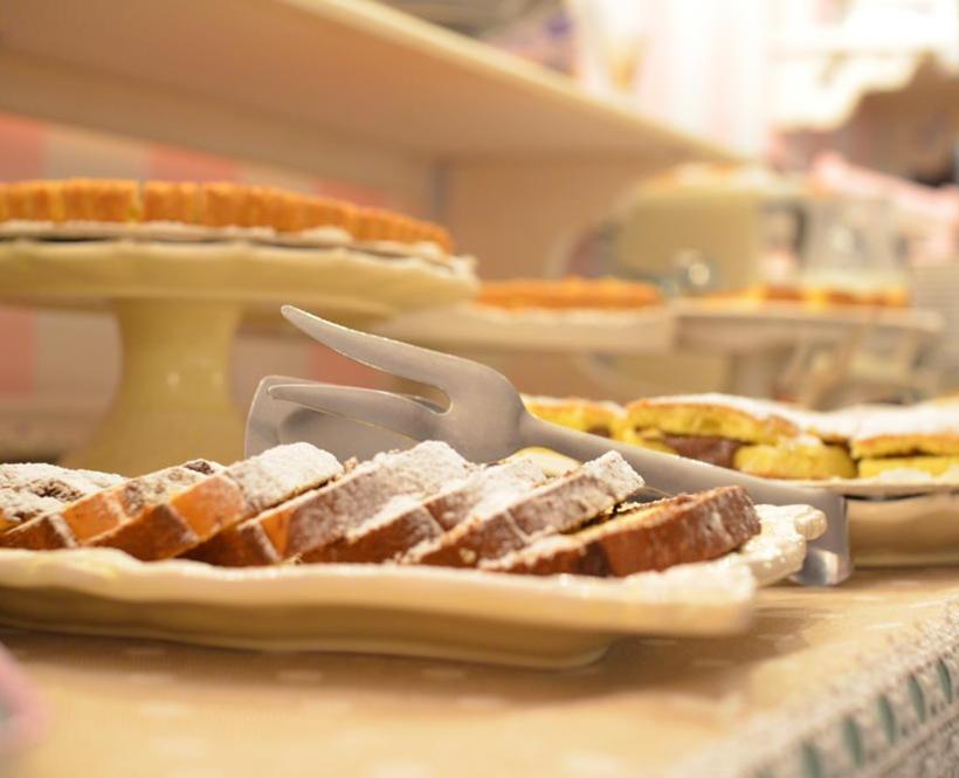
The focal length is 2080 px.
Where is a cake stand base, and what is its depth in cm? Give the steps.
Position in the image: (170, 389)
Edges: (137, 473), (205, 302)
Apparent size = sqrt((205 - 137)**2 + (473 - 302)**2) = 184 px
True size ~ 9.2 cm
Distance from the camera = focal length * true size / apparent size = 2080 * 9.2 / 184 = 104.0 cm
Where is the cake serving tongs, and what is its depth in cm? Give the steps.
Position in the image: (490, 427)
Edges: (266, 380), (846, 525)
Apparent size = sqrt((846 - 266)**2 + (525 - 380)**2) = 598 px
True size ~ 21.9 cm
Distance from the camera = focal length * true size / apparent size = 2080 * 21.9 / 598 = 76.2 cm
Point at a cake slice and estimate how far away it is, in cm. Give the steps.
Position in the image: (335, 507)
Edges: (192, 558), (459, 455)
Apparent size = sqrt((459 - 192)**2 + (558 - 455)**2) = 286 px
True size ~ 9.0 cm
Distance from the camera = focal length * true size / apparent size = 2080 * 9.0 / 286 = 65.5 cm
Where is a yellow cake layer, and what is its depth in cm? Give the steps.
Position in the image: (709, 421)
Edges: (627, 412), (798, 431)
Apparent size = sqrt((798 - 627)**2 + (431 - 412)**2) = 172 px
True size ~ 7.4 cm
Distance from the camera = focal length * true size / apparent size = 2080 * 7.4 / 172 = 89.5 cm
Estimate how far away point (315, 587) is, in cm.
62.5
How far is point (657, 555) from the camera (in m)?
0.648
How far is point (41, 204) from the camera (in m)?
0.973
